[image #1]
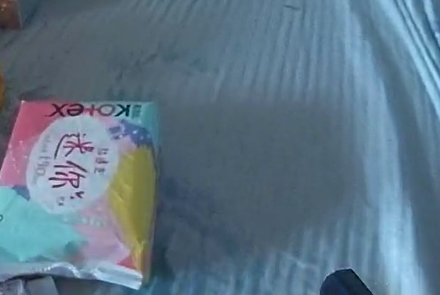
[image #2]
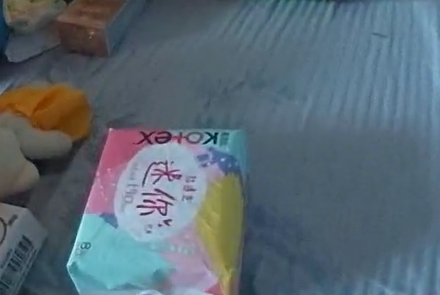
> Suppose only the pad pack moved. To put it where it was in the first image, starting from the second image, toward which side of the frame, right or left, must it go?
left
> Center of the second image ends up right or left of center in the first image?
left
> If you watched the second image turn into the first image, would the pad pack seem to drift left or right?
left
